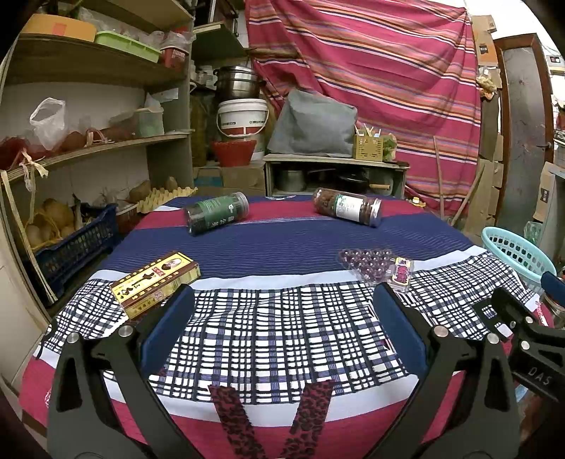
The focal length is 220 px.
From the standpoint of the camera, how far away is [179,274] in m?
0.251

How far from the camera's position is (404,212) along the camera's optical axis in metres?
0.472

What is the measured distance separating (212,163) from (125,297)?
1.054 m

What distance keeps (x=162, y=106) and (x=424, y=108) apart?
5.498 ft

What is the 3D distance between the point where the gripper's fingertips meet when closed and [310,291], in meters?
0.133

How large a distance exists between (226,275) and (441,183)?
1.748 m

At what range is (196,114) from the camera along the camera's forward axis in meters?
0.982

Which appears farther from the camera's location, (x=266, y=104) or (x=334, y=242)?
(x=266, y=104)

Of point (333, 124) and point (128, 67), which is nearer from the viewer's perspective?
point (128, 67)

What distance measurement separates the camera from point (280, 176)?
3.862 ft

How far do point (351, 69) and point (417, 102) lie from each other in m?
0.535

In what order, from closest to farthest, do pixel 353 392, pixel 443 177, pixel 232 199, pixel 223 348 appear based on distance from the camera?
pixel 353 392
pixel 223 348
pixel 232 199
pixel 443 177

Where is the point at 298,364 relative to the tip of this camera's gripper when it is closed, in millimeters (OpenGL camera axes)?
(14, -86, -31)

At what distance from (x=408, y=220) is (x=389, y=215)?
0.156 ft

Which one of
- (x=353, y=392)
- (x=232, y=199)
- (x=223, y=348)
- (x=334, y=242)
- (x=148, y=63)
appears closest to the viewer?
(x=353, y=392)

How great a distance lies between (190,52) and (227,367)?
1.144 m

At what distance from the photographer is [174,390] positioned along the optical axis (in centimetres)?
12.7

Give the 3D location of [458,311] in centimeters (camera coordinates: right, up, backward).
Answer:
(21.6, -10.6, -18.7)

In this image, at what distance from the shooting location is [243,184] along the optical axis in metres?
0.975

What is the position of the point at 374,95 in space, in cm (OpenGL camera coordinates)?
(61.6, 86.5, -118.5)

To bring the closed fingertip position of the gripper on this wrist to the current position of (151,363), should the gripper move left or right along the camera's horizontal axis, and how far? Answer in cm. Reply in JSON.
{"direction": "left", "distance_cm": 4.8}

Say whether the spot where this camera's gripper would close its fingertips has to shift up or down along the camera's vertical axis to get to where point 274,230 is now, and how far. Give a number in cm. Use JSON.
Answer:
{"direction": "up", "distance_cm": 2.5}

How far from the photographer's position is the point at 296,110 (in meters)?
1.045

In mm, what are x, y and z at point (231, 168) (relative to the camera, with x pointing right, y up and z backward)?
(-232, 259, -959)

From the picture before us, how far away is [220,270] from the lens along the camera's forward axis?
0.972 ft

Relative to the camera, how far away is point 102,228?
43.8cm

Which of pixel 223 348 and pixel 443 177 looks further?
pixel 443 177
